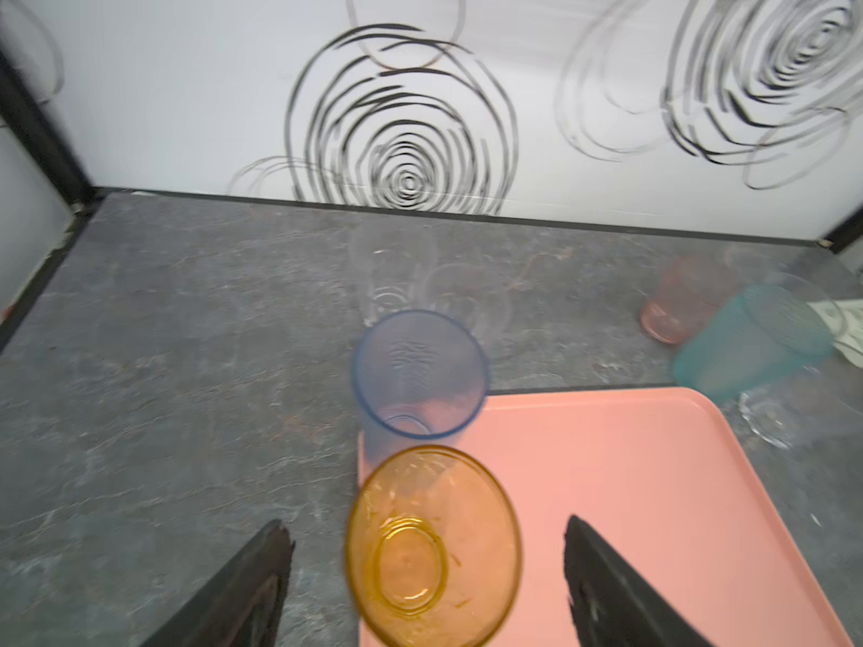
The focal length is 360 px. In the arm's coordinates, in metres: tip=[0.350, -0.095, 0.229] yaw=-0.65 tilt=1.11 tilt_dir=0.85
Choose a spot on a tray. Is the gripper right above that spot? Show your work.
Tray: at (628, 459)
Going straight down, the gripper lands at: (383, 589)
Error right in the picture: about 0.233 m
Error up in the picture: about 0.099 m
Picture right, in the arm's axes = (cos(yaw), sin(yaw)) = (cos(-0.65), sin(-0.65)) = (0.796, -0.605)
Picture up, in the arm's axes = (-sin(yaw), cos(yaw)) = (0.605, 0.796)
Move = error right * picture right + error up * picture up = 0.233 * (0.796, -0.605) + 0.099 * (0.605, 0.796) = (0.245, -0.062) m
Target = tip + move = (0.350, -0.095) + (0.245, -0.062) = (0.595, -0.157) m
Distance to move = sqrt(0.245^2 + (-0.062)^2) = 0.253 m
Lined up (within 0.02 m)? 0.253 >= 0.02, so no
